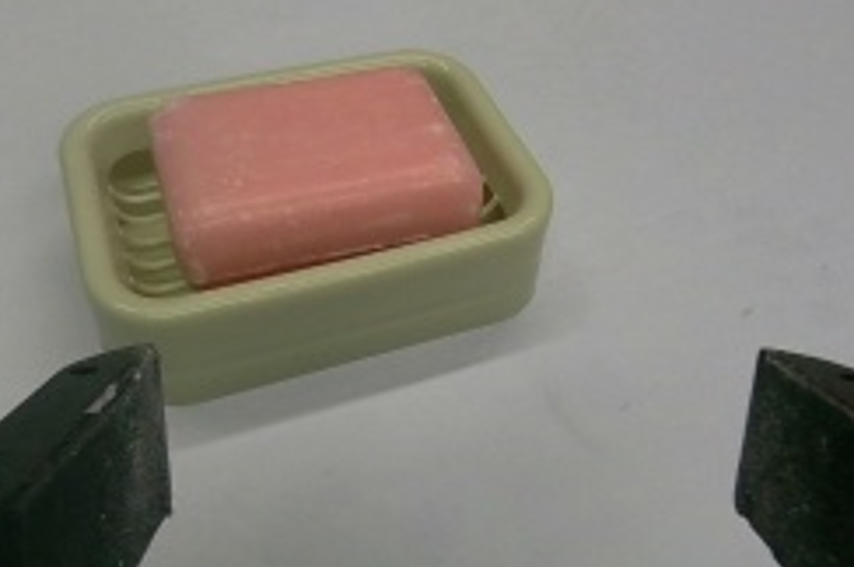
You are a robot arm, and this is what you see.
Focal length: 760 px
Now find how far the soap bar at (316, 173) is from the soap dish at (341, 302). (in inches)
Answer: 1.2 in
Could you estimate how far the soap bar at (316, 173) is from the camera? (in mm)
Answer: 182 mm
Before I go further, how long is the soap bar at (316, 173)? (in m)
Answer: 0.074 m
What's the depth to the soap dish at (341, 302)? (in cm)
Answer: 18.6 cm
